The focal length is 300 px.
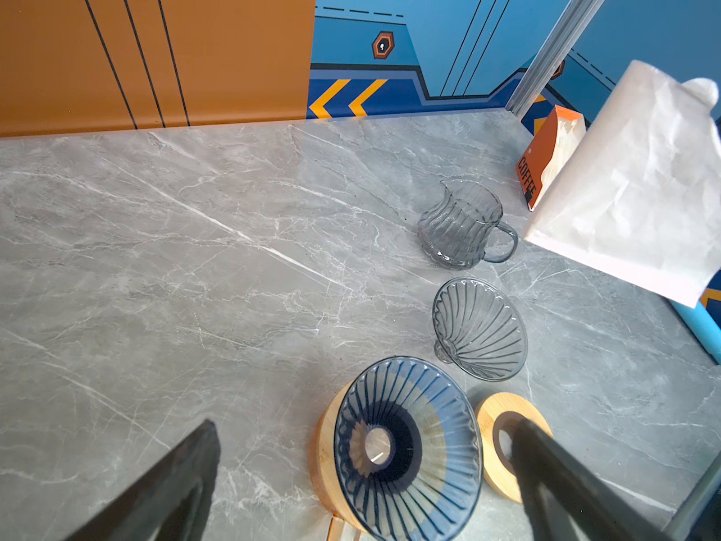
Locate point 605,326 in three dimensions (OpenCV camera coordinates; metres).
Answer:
(0.395, 0.083, 0.479)

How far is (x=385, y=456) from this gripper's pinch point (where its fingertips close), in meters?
0.177

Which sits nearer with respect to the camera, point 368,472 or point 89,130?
point 368,472

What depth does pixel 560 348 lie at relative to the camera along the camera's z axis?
0.436 meters

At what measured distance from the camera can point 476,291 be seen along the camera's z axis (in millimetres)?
355

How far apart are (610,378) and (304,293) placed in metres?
0.449

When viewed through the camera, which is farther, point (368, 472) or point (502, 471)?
point (502, 471)

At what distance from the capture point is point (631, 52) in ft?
1.952

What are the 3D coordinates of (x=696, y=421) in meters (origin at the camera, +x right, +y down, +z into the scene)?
(0.486, 0.203, 0.429)

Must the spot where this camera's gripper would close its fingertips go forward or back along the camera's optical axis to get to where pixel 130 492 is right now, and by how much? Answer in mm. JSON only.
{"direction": "back", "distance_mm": 27}

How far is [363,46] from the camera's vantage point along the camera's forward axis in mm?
526

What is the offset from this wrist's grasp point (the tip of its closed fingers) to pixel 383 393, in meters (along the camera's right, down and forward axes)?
(0.015, 0.035, 0.128)

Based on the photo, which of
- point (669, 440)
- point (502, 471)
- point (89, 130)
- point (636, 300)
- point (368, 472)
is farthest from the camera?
point (636, 300)

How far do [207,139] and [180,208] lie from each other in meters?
0.135

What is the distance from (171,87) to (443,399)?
53.8 centimetres

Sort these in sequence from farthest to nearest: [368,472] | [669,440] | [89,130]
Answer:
[89,130] → [669,440] → [368,472]

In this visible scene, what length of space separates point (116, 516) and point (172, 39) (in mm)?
526

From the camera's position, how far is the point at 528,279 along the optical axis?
1.604 ft

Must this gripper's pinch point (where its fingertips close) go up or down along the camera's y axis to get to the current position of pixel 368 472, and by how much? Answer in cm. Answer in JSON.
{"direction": "down", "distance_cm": 9.0}

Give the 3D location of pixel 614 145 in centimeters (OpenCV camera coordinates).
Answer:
(15.1, -6.9, 17.5)

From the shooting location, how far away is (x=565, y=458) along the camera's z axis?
0.243ft

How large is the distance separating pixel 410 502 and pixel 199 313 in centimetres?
27.4

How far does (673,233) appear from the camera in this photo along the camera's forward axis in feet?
0.578

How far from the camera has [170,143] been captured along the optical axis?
0.454 m

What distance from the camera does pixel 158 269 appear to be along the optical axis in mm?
357

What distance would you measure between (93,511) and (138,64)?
0.481 meters

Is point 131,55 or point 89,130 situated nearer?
point 131,55
